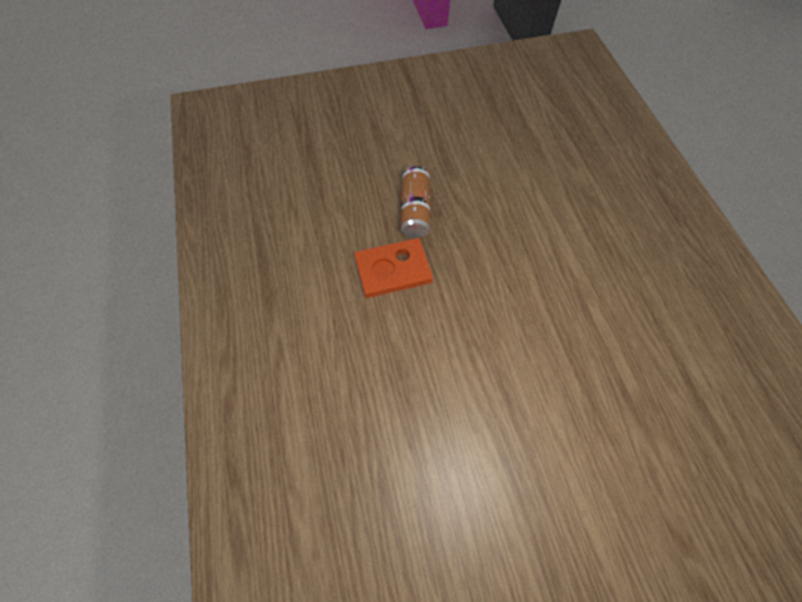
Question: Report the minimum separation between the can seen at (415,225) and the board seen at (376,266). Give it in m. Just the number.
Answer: 0.009

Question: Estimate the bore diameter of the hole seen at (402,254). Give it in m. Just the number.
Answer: 0.026

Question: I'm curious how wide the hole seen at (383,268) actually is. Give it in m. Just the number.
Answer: 0.041

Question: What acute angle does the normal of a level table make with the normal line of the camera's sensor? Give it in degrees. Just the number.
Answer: 27

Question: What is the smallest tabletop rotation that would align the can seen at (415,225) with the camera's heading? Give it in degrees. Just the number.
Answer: 0

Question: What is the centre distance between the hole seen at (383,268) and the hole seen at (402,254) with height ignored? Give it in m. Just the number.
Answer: 0.044

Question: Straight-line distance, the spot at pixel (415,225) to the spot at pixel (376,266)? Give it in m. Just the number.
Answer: 0.101

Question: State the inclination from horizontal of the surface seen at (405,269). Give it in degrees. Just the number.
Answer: 0

